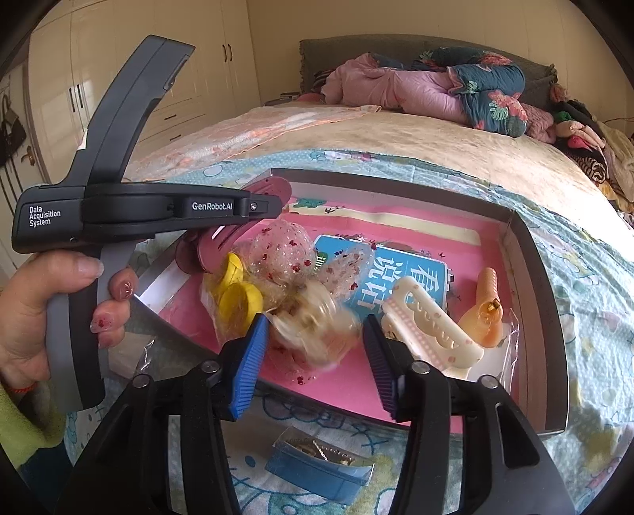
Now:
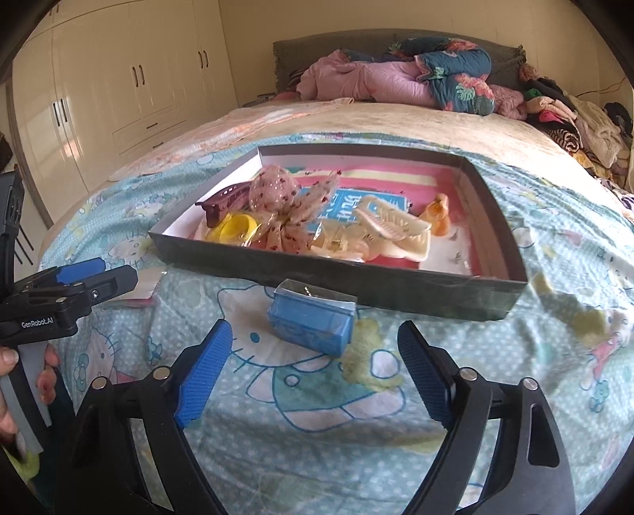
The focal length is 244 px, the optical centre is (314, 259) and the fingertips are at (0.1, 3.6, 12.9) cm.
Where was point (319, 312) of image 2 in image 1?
[327, 478]
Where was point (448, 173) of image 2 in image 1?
[494, 228]
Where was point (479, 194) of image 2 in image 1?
[531, 274]
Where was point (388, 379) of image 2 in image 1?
out of view
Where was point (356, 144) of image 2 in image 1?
[389, 178]
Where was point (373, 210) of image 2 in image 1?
[410, 306]
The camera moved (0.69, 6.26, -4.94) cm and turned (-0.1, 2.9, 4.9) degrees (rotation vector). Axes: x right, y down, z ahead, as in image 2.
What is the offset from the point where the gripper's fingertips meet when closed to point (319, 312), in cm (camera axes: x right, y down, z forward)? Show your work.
In image 1: (327, 478)
Lens distortion: too large to triangulate
Depth ≈ 11.9 cm
Right of the camera = (x - centre x) · depth / focal length = (319 - 314) · 11.9 / 244 = 0.2 cm
Down from the camera = (y - centre y) · depth / focal length = (312 - 259) · 11.9 / 244 = 2.6 cm
Offset = (right, down, depth) - fingertips = (0.2, 2.6, 11.9) - (0.1, 3.6, 12.9) = (0.1, -1.0, -1.0) cm
Is that point where the fingertips would close? maybe
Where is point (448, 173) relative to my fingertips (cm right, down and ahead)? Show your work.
In image 1: (494, 228)
Lens distortion: too large to triangulate
Depth ≈ 26.9 cm
Right of the camera ≈ 17.5 cm
Down from the camera ≈ -11.3 cm
Offset = (right, down, depth) - fingertips = (17.5, -11.3, 26.9) - (0.1, 3.6, 12.9) = (17.4, -14.9, 14.0) cm
Is that point where the fingertips would close? no
